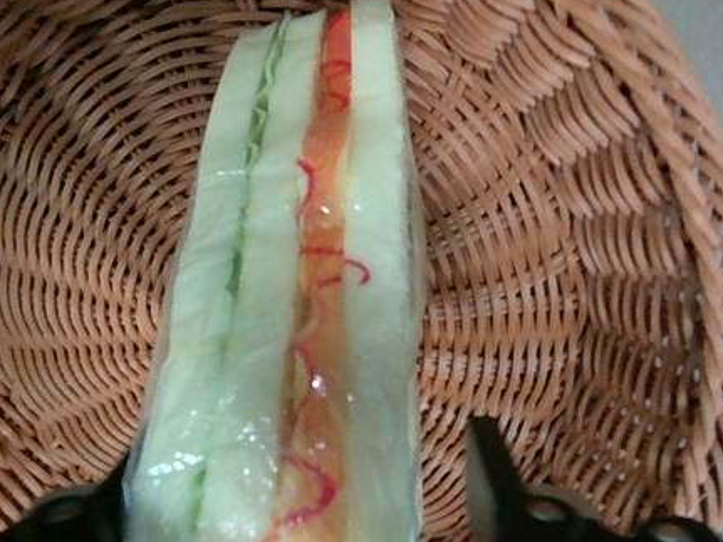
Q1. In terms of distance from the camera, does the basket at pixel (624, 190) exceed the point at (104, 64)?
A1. No

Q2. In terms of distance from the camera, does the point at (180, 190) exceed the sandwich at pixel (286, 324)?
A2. Yes

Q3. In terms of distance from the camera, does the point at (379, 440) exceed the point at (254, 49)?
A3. No

